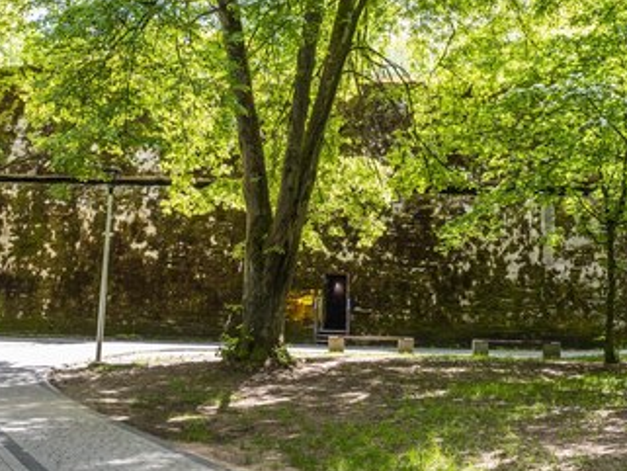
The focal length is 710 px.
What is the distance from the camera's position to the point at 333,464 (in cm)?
719

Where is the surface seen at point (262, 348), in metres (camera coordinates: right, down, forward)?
(-0.97, 2.17, 13.82)

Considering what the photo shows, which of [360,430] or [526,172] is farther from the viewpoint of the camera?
[526,172]

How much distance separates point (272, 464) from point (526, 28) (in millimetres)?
10192

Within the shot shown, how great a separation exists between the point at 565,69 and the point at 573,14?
1675mm

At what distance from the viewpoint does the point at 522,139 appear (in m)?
14.3

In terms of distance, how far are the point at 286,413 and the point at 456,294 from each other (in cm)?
1599

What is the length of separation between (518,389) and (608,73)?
19.3ft

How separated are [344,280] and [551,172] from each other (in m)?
12.7

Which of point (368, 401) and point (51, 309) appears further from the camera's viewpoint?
point (51, 309)

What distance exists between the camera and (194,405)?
10622 millimetres

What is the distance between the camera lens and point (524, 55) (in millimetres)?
14428

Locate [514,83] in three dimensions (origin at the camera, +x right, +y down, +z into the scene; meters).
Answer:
(4.11, -3.11, 14.35)

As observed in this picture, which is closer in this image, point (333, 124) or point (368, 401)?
point (368, 401)

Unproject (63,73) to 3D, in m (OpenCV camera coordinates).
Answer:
(-4.14, -2.69, 11.87)

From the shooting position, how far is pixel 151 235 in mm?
26921

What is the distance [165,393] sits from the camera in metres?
11.6

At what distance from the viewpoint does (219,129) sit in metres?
15.3

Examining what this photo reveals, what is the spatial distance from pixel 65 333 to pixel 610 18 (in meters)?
20.5

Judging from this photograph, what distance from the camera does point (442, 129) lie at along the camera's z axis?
1554cm

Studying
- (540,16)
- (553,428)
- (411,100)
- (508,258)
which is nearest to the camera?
(553,428)

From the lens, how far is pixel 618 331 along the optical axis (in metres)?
23.3

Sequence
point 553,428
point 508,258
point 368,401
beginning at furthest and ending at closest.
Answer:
point 508,258 → point 368,401 → point 553,428
